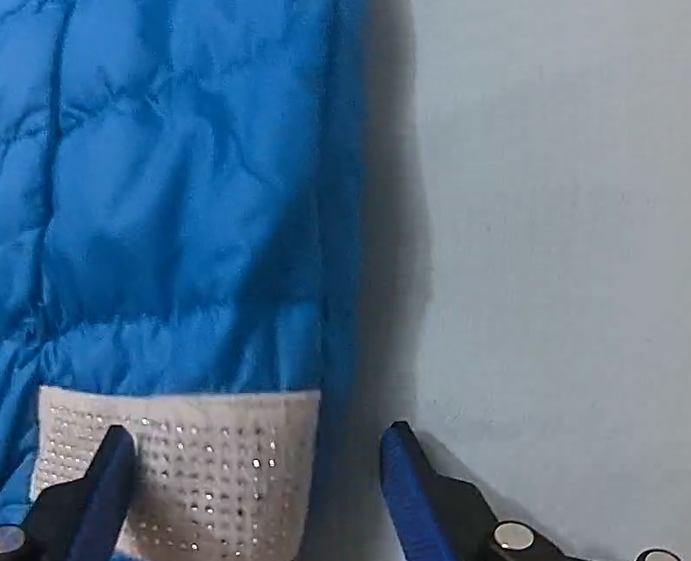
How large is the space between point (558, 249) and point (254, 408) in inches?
3.03

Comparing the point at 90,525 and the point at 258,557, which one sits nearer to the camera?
the point at 90,525

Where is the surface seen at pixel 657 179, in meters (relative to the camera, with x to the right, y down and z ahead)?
(0.076, -0.024, 0.111)

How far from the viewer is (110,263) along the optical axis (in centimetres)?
13.0

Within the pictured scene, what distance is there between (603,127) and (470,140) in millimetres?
35

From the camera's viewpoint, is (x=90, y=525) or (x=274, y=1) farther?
(x=274, y=1)

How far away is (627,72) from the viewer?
117 mm

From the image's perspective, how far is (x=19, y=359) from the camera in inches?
5.66

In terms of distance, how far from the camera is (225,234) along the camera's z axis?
116 millimetres

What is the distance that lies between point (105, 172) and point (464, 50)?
0.104 m

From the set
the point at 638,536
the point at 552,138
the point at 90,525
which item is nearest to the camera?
the point at 90,525

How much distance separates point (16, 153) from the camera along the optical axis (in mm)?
150

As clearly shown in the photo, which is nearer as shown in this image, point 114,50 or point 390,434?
point 390,434

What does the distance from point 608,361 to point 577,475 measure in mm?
26

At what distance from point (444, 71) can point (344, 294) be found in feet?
0.214

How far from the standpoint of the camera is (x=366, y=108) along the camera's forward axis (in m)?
0.140

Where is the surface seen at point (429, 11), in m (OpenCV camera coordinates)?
(0.026, -0.076, 0.138)

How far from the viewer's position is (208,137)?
124 millimetres

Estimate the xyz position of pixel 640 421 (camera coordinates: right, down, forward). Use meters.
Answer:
(0.068, 0.030, 0.105)

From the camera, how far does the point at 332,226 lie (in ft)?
0.407

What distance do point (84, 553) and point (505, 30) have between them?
154 millimetres

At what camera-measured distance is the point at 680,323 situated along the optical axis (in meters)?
0.105

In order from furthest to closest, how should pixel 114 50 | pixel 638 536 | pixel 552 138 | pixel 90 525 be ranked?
pixel 114 50 > pixel 552 138 > pixel 638 536 > pixel 90 525
